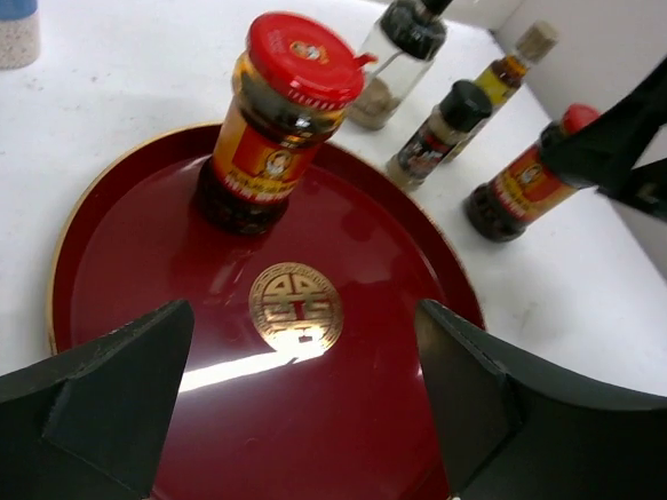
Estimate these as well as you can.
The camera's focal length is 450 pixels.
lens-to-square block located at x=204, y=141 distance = No square block visible
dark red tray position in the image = x=335, y=449
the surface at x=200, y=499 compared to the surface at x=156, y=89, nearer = The surface at x=200, y=499
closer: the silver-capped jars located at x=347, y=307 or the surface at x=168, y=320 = Silver-capped jars not found
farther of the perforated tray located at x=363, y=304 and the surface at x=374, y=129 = Perforated tray not visible
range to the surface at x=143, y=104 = 0.344 metres
